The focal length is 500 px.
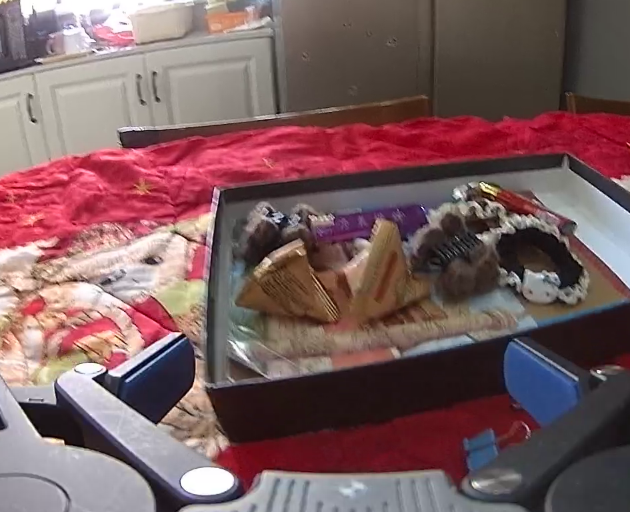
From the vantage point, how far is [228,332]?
285 mm

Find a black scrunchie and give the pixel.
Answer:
(543, 259)

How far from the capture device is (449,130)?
0.580 metres

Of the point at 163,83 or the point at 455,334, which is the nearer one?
the point at 455,334

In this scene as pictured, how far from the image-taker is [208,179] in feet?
1.626

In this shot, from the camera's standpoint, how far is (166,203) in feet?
1.496

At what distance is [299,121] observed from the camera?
0.709m

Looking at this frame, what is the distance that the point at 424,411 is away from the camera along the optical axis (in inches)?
9.19

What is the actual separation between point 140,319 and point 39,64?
1.688 metres

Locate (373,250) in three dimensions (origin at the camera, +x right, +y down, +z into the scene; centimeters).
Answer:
(3.3, -0.3, 28.1)

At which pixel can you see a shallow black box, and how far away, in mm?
[467,376], 226 mm

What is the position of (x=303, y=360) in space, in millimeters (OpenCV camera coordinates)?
(-7, 57, 267)

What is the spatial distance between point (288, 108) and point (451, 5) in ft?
1.879

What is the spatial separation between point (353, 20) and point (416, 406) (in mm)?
1278

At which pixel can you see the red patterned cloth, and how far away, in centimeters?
[79,195], 47.1 centimeters

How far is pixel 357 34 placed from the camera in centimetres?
129.9

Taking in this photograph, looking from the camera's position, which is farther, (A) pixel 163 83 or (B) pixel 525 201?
(A) pixel 163 83

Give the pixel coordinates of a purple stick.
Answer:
(367, 220)

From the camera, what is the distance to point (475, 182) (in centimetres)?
37.9

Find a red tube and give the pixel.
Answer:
(533, 203)

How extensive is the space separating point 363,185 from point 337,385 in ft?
0.730

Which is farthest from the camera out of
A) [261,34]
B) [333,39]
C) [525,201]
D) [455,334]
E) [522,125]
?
[261,34]
